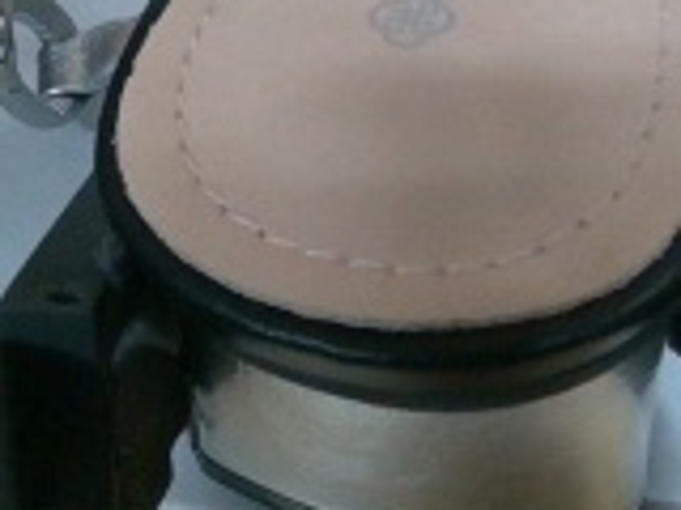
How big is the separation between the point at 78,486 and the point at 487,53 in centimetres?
4.6

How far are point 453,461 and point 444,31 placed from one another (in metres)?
0.035

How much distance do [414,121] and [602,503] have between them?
3.9 cm

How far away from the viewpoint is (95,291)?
69 millimetres

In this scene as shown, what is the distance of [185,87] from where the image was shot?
7.5 centimetres

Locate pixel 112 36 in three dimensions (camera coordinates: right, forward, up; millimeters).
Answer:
(-31, 124, 30)

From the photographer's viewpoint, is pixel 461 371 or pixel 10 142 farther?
pixel 10 142

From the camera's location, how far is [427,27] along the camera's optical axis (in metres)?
0.076

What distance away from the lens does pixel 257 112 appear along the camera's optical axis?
0.240 feet

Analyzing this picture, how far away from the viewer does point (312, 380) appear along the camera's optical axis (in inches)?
2.65

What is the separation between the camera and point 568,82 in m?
0.072

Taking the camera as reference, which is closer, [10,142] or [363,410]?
[363,410]

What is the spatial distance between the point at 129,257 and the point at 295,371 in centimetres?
1.7

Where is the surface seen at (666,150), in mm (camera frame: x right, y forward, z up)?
(24, 68, 8)

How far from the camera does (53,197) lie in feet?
0.426

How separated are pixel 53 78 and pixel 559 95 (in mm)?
77

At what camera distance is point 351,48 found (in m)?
0.076

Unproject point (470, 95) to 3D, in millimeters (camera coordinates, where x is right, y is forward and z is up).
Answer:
(10, 72, 13)

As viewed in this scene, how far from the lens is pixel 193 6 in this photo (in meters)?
0.080
